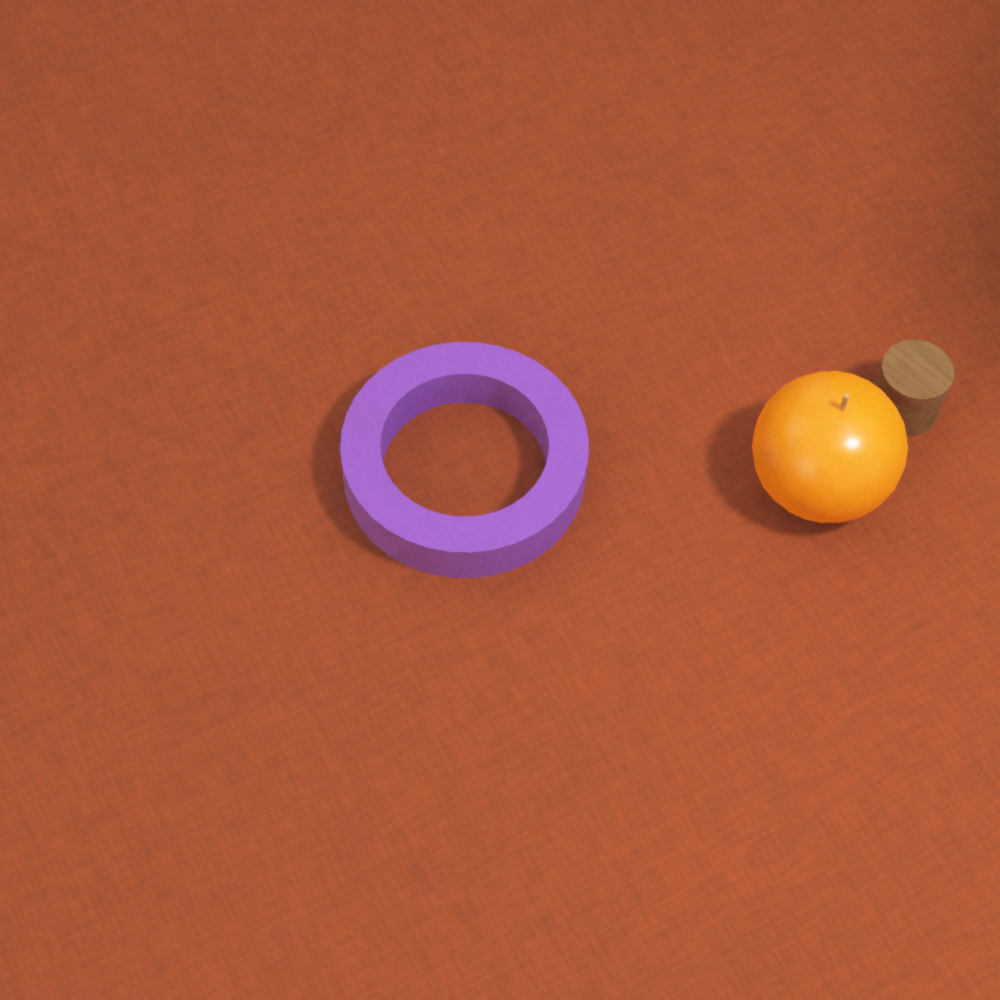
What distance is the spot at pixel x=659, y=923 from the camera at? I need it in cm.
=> Around 72.3 centimetres
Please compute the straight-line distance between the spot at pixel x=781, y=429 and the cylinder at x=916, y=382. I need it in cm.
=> Around 8.2 centimetres
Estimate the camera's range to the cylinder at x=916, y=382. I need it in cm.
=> Around 82.0 centimetres
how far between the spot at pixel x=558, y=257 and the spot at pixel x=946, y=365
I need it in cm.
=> Around 19.7 centimetres
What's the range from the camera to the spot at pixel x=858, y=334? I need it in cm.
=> Around 87.2 centimetres
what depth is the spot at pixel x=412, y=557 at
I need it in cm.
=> Around 79.4 centimetres
